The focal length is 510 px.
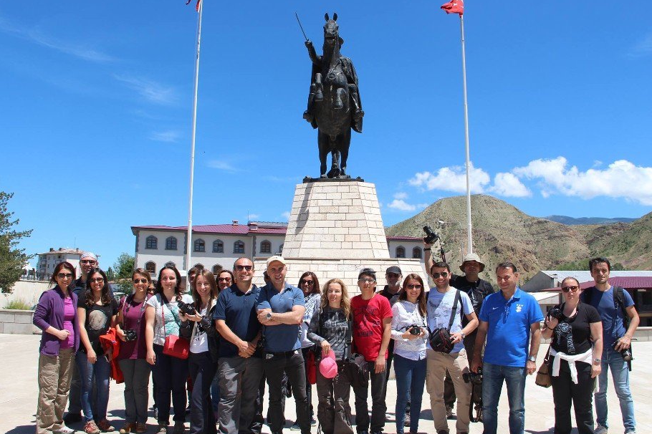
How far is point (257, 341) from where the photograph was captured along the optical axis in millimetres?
5019

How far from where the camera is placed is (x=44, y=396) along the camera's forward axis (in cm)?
526

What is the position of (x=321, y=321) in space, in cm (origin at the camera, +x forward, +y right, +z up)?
(511, -5, -104)

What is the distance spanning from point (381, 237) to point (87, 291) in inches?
320

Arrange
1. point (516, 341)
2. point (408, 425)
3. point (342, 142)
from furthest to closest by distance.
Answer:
point (342, 142)
point (408, 425)
point (516, 341)

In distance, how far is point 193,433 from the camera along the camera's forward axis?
5.09 m

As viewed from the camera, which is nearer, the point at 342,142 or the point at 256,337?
the point at 256,337

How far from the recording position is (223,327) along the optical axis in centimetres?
487

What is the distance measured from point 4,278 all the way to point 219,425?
2687cm

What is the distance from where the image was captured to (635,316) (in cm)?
546

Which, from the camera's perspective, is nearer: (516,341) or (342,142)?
(516,341)

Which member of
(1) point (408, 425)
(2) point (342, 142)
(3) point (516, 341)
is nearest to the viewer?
(3) point (516, 341)

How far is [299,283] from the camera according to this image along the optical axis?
245 inches

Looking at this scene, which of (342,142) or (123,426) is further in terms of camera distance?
(342,142)

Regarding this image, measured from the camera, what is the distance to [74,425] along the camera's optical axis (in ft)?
18.8

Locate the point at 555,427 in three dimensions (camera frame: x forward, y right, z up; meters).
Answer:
(5.15, 2.29, -2.11)

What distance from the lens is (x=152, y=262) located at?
161 feet

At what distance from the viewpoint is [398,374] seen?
5243mm

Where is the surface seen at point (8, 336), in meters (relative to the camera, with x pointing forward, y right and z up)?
(14.80, -9.17, -3.47)

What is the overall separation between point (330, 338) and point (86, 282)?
9.89 feet

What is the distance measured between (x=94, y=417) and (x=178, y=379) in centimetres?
111

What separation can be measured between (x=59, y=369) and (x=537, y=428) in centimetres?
528

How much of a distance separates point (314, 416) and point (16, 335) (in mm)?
12864
